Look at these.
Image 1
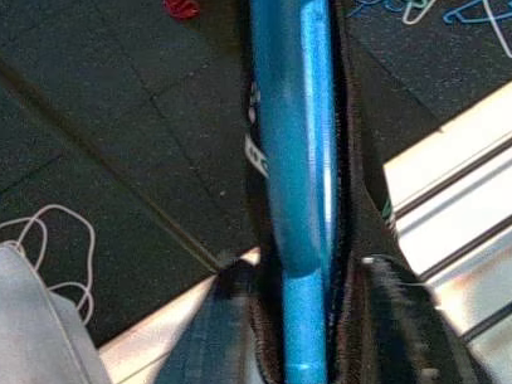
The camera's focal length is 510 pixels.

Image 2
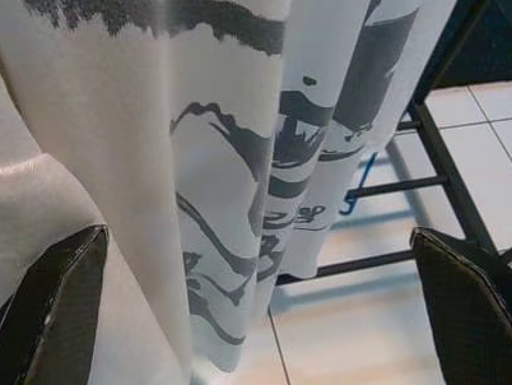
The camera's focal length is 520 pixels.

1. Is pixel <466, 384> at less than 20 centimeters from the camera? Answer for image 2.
Yep
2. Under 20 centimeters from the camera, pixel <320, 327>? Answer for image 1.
Yep
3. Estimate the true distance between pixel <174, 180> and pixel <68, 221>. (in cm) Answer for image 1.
24.2 centimeters
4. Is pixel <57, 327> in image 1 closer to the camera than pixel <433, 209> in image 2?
Yep
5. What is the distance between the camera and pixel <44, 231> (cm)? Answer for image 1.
111.3 centimeters
